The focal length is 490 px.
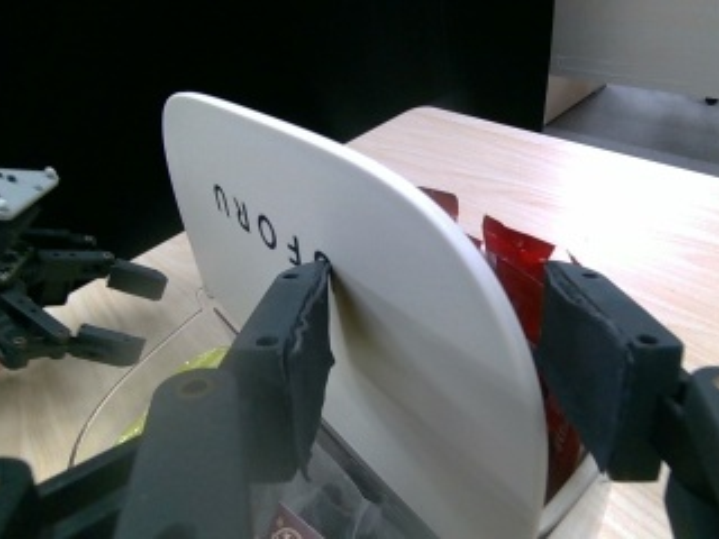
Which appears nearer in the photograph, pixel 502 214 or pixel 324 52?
pixel 502 214

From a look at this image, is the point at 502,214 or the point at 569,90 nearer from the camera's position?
the point at 502,214

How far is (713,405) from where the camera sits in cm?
5.7

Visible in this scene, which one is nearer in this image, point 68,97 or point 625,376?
point 625,376

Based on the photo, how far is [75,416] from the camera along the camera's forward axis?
0.356 m

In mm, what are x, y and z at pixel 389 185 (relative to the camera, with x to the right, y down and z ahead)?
(6, -16, 90)

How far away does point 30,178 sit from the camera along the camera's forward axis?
32.0 cm

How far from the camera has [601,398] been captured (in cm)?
7.3

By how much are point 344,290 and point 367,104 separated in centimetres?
100.4

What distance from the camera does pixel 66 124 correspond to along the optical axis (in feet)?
2.503

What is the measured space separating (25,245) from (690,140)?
1917 millimetres

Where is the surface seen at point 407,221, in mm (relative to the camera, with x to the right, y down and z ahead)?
(9, -9, 90)

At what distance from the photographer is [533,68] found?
126.5 cm

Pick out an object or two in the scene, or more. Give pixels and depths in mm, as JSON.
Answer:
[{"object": "raised white lid", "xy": [369, 304], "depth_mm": 93}]

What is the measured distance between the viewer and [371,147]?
58.7 centimetres

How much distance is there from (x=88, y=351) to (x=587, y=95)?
222.6 centimetres

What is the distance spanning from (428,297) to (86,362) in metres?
0.398

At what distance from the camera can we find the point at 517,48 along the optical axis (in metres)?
1.203
